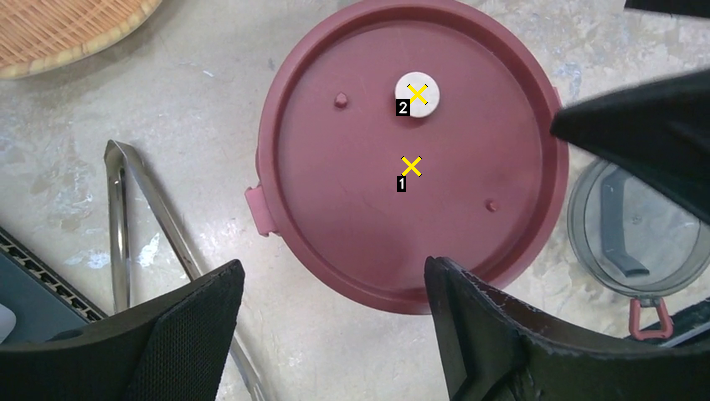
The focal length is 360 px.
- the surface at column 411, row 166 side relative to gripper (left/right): right
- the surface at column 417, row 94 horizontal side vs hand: right
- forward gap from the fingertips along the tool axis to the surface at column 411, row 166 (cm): 4.7
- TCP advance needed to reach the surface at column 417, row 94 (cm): 6.7
